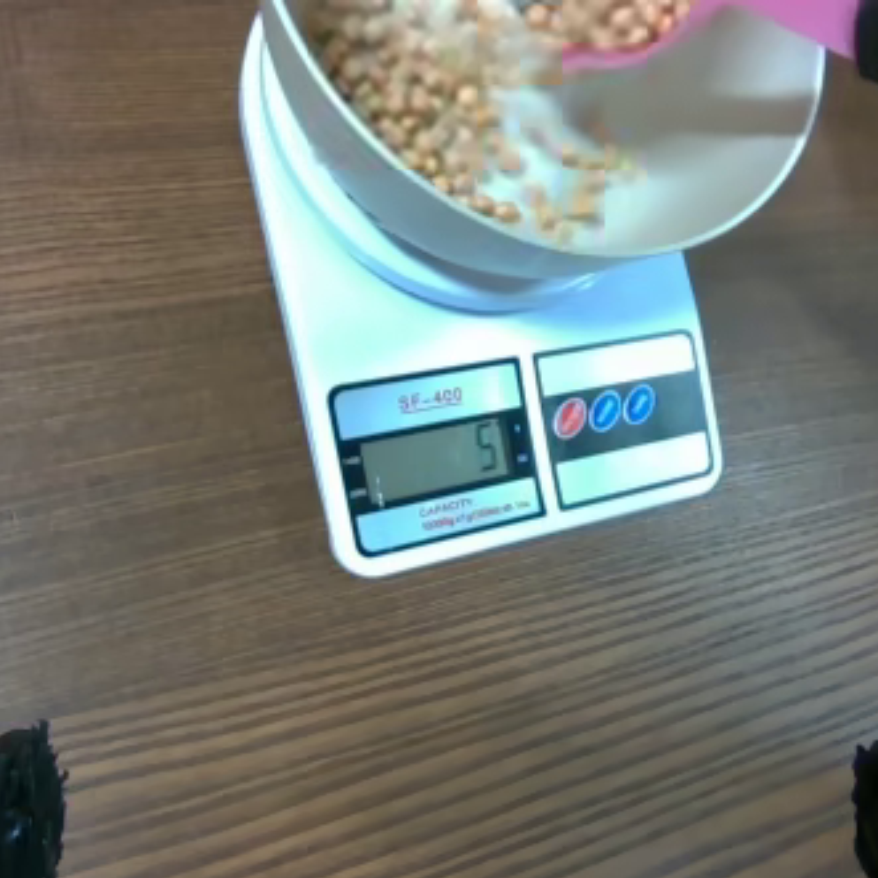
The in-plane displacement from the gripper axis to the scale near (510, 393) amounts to 1.1 centimetres to the right and 3.1 centimetres down.
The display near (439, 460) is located 19.3 centimetres from the end effector's fingertips.
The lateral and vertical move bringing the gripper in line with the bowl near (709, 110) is 7.7 centimetres to the right and 5.7 centimetres up.
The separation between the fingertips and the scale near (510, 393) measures 20.8 centimetres.
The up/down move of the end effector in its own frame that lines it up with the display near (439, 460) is 4.7 centimetres down.
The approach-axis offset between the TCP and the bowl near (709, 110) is 23.9 centimetres.
